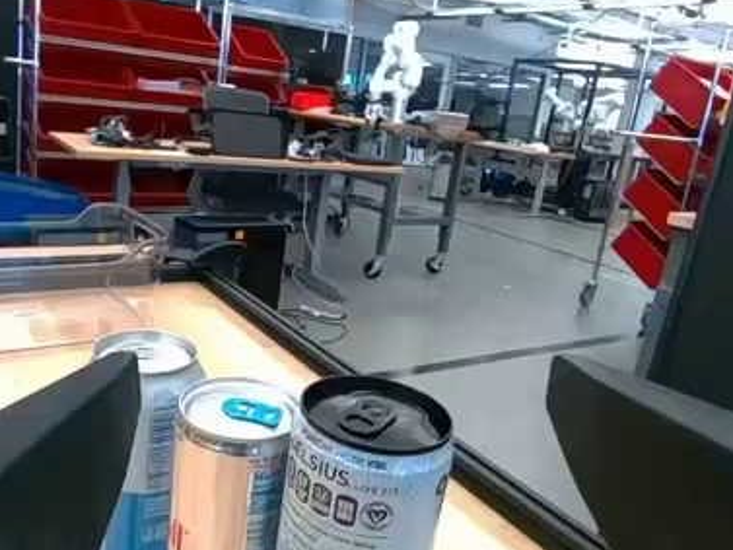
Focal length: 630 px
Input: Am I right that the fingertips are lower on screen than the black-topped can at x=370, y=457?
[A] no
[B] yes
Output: A
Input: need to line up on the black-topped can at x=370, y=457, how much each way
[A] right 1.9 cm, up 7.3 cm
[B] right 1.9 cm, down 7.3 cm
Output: B
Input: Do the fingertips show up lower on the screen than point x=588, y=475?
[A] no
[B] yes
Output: A
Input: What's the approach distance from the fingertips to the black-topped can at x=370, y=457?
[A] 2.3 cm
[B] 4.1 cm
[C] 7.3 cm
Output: C
